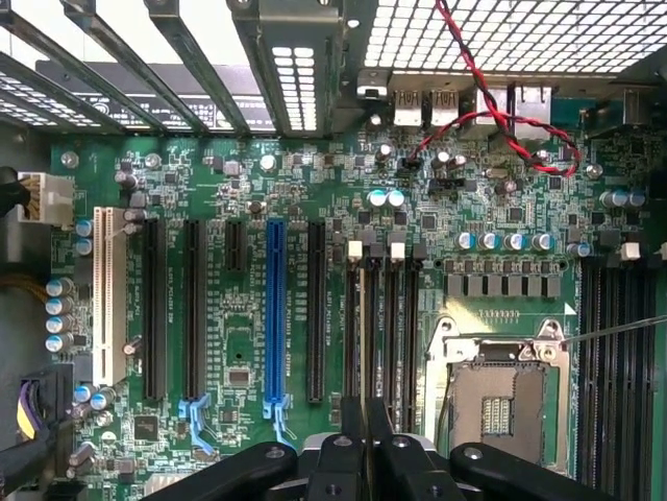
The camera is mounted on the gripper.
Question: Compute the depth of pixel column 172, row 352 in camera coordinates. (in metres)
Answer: 0.21

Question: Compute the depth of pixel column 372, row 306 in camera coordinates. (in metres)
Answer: 0.21

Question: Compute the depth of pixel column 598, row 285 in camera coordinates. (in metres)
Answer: 0.21

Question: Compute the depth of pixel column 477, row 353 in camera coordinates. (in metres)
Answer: 0.21

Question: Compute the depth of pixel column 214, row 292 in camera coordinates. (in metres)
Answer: 0.21

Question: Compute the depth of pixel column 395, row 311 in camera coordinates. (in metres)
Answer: 0.21

